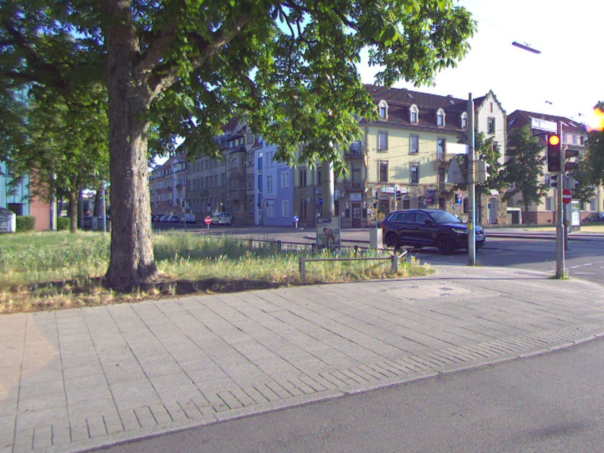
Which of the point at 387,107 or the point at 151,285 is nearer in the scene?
the point at 151,285

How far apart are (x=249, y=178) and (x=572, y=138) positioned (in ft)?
167

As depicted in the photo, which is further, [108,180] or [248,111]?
[248,111]

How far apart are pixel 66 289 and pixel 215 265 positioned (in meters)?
3.03

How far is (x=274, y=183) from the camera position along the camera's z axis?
231 feet

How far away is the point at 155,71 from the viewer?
824 centimetres

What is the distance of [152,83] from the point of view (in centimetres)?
817

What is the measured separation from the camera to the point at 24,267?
34.5 feet

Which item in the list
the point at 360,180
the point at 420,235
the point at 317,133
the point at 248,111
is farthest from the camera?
the point at 360,180

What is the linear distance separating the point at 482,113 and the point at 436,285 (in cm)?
6055

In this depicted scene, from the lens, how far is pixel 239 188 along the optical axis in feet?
266

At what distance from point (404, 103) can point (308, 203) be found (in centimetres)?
1696

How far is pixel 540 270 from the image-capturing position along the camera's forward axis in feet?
37.6

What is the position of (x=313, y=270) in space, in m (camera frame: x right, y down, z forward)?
(0.25, 0.78, 9.35)

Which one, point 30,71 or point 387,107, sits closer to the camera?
point 30,71

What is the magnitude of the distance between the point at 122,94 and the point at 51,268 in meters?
3.89

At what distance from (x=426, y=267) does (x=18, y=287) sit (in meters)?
7.62

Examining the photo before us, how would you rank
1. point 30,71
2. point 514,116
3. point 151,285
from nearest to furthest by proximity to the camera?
point 151,285, point 30,71, point 514,116

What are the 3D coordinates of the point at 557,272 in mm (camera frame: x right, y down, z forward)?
(5688, 999, 10461)

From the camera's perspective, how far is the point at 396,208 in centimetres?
5699

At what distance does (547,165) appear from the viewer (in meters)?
10.2

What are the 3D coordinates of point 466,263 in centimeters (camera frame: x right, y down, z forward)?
(440, 95, 1279)

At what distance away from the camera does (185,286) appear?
814cm
